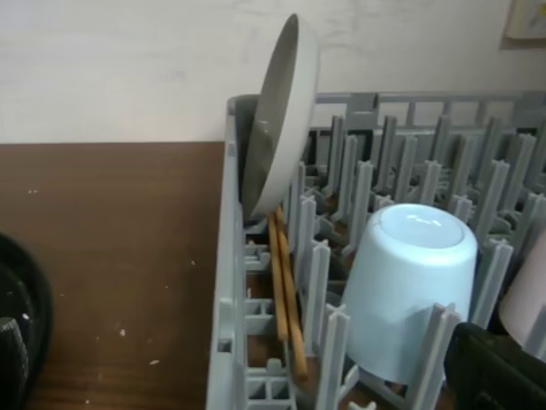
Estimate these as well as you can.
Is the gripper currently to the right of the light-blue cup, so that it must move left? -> no
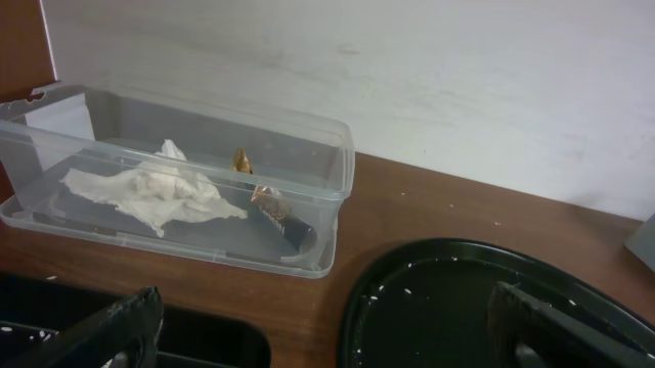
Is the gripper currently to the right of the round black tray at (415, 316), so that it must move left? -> no
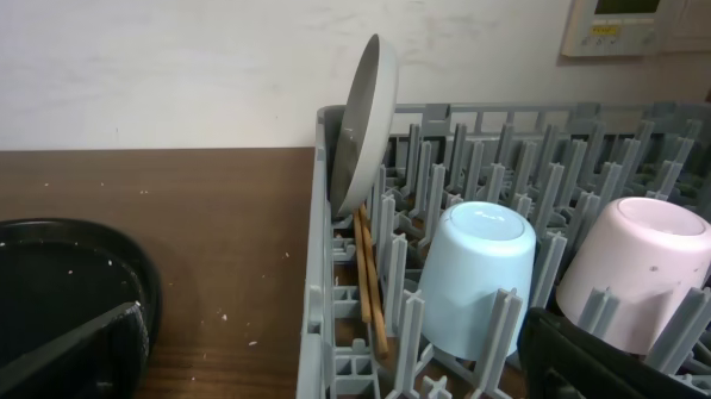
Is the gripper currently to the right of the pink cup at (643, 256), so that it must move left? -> no
